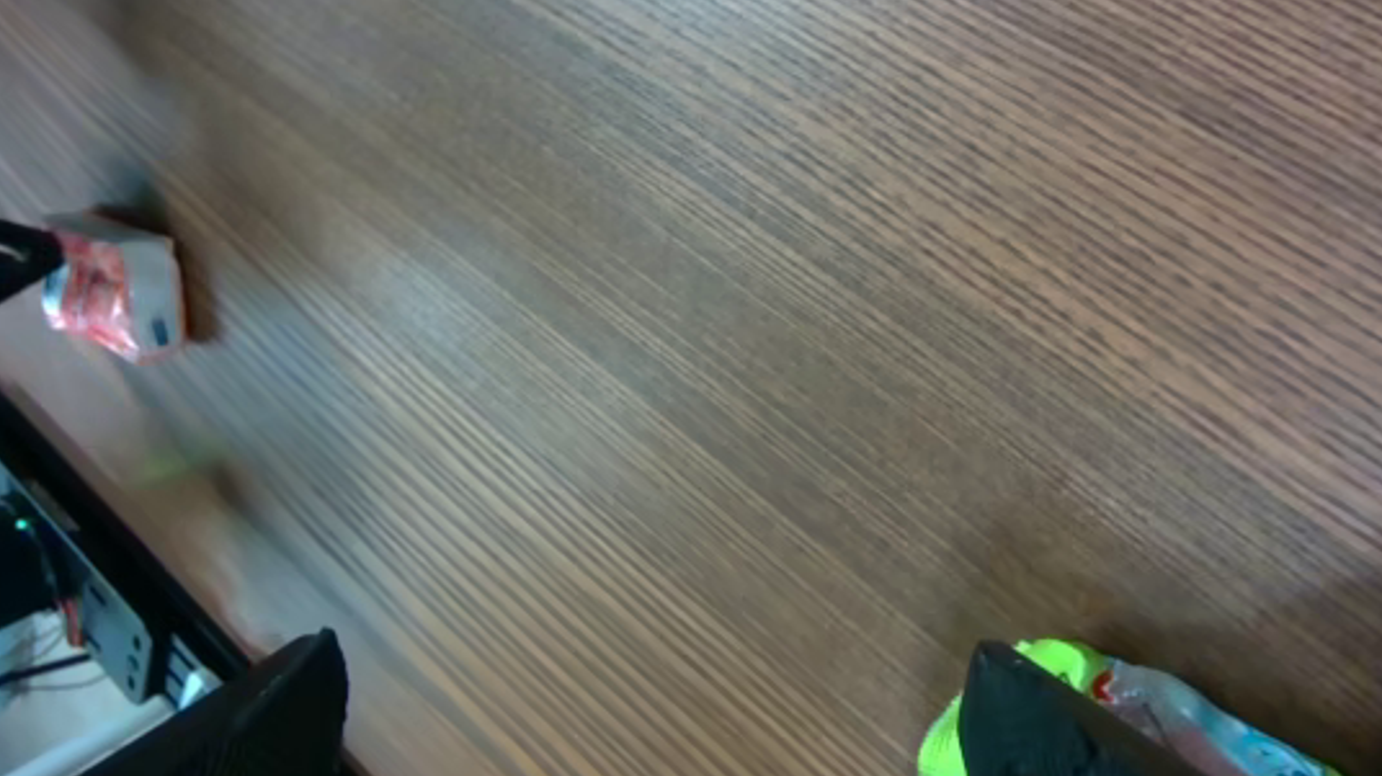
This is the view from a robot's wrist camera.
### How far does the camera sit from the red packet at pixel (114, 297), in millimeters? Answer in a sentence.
In this image, the depth of the red packet at pixel (114, 297) is roughly 340 mm.

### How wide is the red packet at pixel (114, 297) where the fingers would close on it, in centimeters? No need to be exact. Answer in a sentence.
A grasp on the red packet at pixel (114, 297) requires a jaw opening of about 6 cm.

